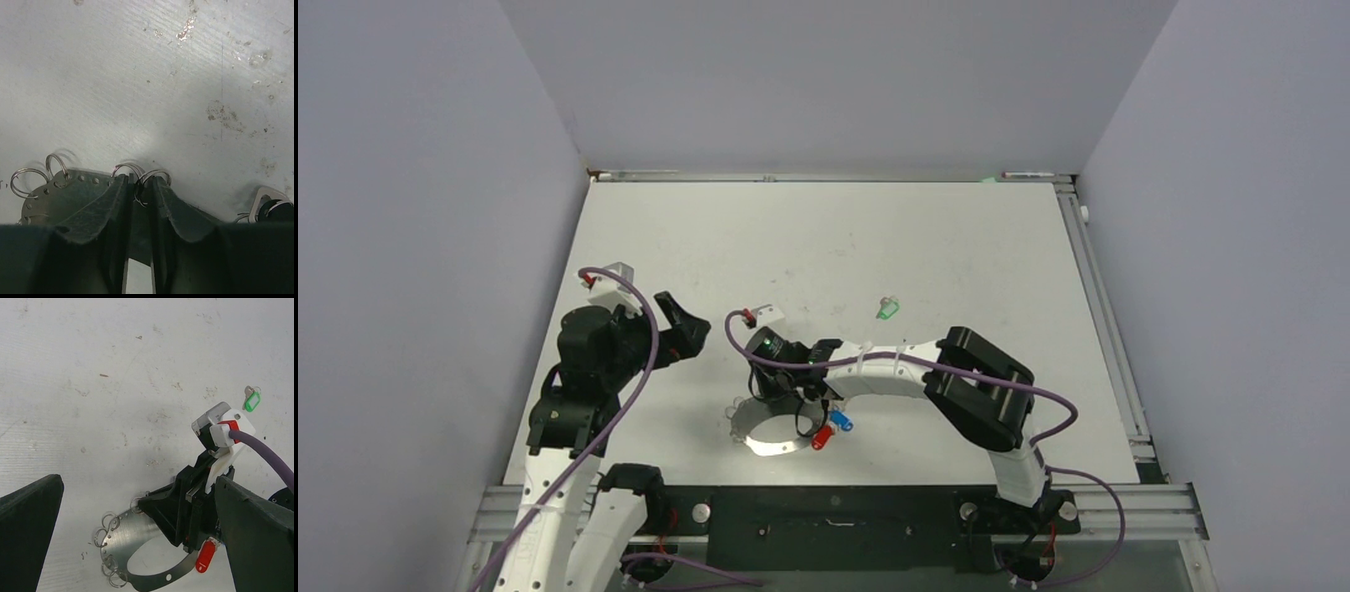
Right now, the red key @ (x=205, y=556) is 30.9 cm from the gripper tips.
